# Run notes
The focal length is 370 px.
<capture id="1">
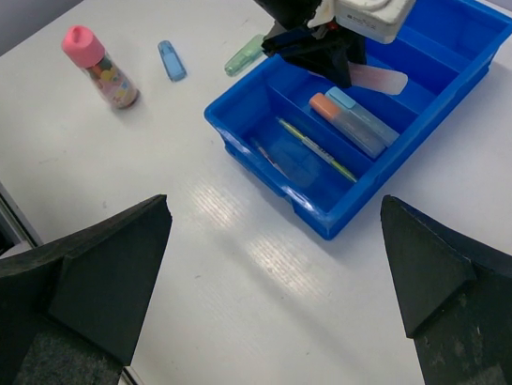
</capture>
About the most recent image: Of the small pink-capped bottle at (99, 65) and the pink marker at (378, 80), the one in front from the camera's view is the pink marker.
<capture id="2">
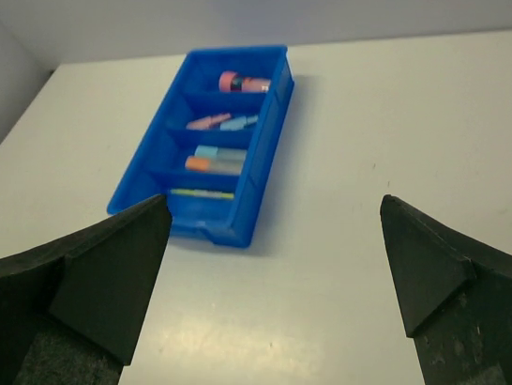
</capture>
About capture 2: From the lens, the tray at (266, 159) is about 56.3 cm away.
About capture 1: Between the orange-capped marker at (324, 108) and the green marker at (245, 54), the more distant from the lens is the green marker.
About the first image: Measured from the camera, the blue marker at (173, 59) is 56.5 cm away.
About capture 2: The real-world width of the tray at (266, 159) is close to 20.4 cm.
